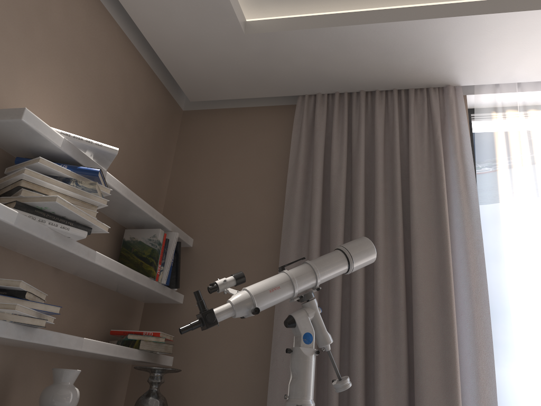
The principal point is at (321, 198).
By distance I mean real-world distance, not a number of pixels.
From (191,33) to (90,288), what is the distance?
1.38 metres

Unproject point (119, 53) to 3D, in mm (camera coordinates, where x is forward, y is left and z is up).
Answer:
(2422, 1052, 754)

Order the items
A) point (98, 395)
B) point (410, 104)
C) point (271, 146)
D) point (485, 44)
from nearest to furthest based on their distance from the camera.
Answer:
1. point (98, 395)
2. point (485, 44)
3. point (410, 104)
4. point (271, 146)

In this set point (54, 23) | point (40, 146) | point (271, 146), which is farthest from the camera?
point (271, 146)

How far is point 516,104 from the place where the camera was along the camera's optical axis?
264 centimetres

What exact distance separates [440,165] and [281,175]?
0.93 m

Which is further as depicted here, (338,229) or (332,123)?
(332,123)

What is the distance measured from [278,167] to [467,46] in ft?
4.11

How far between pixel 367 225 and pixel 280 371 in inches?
33.6

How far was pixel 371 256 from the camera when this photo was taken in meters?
1.89

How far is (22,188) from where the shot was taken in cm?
157

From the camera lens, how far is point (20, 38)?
1.79 m

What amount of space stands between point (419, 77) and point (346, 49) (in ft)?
1.58

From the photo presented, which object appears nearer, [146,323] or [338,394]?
[338,394]

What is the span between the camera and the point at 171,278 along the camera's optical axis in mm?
2444

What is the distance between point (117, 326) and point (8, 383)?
2.18 ft

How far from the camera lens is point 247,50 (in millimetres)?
2547

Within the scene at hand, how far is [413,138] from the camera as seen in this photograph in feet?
8.51

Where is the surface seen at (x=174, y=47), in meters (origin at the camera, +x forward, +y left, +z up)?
(2.55, 0.81, 0.83)

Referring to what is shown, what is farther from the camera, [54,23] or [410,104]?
[410,104]

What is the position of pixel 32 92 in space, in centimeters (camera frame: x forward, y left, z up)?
(184, 115, 42)

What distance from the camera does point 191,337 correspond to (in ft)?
8.14

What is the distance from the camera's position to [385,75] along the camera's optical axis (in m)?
2.68
